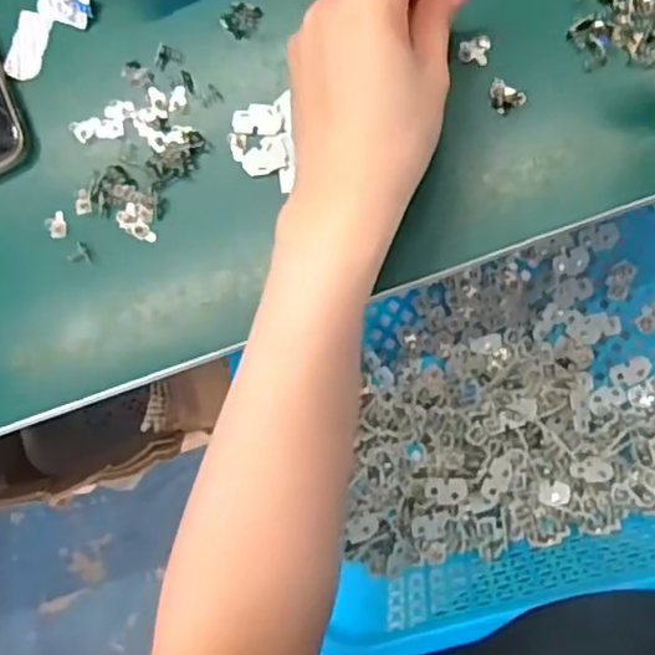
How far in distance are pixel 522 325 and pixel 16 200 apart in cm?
31.0

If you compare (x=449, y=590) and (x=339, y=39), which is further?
(x=449, y=590)

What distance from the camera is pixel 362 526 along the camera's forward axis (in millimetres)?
471

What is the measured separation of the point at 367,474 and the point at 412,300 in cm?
11.8

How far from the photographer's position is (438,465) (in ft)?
1.553

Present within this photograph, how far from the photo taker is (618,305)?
18.31 inches

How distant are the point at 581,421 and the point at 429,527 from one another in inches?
4.60

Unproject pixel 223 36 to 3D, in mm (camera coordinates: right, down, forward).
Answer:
(-54, -155, 380)

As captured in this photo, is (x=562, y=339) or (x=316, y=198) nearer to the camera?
(x=316, y=198)

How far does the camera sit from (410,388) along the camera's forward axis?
0.479 m

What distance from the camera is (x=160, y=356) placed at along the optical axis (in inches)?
14.99

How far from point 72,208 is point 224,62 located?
0.111 m

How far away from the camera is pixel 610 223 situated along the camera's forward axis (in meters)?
0.468

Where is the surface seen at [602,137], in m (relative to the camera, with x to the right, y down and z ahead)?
(0.136, -0.094, 0.344)

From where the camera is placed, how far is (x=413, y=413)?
18.68 inches

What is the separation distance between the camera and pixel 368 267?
0.994ft

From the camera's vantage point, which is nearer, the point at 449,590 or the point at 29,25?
the point at 29,25

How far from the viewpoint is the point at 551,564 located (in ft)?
1.416

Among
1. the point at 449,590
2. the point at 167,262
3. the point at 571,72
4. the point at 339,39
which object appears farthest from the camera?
the point at 449,590

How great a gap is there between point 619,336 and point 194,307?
0.897 ft

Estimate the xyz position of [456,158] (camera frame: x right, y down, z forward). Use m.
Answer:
(0.065, -0.085, 0.354)

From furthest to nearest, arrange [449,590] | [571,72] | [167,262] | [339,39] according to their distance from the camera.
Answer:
1. [449,590]
2. [167,262]
3. [571,72]
4. [339,39]

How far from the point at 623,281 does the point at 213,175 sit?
0.893ft
